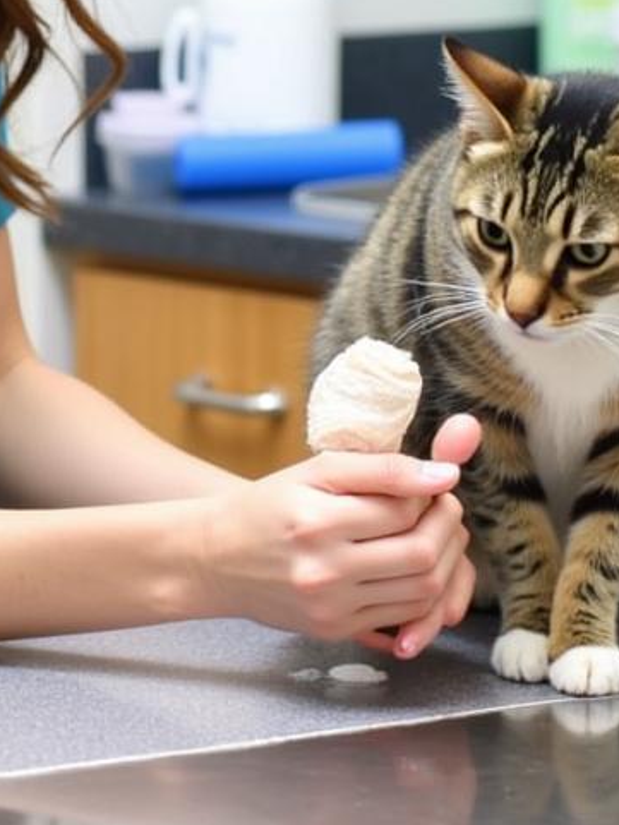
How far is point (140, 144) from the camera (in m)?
2.604
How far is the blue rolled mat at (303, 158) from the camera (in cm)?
260.7
